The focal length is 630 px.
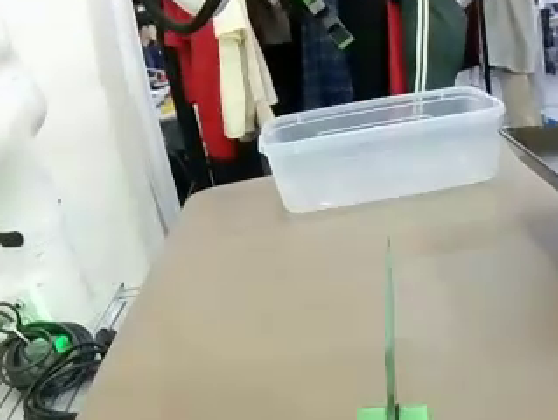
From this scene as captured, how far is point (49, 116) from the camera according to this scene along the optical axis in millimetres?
1923

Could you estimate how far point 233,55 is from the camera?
1.98 metres

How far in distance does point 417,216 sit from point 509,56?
2.64m

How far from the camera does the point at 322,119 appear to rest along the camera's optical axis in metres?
0.96

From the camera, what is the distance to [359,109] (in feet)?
3.17

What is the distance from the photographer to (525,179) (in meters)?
0.80

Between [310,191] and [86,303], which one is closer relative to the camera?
[310,191]

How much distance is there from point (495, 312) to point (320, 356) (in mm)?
149

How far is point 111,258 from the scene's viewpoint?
6.737 ft

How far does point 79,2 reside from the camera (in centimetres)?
183.9

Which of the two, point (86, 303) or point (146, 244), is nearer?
point (86, 303)

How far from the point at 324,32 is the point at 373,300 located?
4.742 ft

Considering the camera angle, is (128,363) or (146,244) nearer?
(128,363)

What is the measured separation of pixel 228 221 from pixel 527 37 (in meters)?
2.67

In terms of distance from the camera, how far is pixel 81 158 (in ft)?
6.43

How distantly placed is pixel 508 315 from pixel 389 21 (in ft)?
5.02

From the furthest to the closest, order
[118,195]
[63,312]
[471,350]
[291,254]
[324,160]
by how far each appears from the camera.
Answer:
[118,195] > [63,312] > [324,160] > [291,254] > [471,350]

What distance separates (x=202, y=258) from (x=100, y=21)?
1456 millimetres

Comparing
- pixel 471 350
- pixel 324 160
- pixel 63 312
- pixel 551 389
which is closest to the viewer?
pixel 551 389

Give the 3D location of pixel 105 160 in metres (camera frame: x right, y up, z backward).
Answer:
(-0.555, 0.163, -1.972)

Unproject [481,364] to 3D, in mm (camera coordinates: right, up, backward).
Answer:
(144, -110, -425)

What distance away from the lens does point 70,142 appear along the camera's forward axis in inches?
76.62

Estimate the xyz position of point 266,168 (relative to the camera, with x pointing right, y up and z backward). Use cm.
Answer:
(-4.5, 14.3, -220.6)
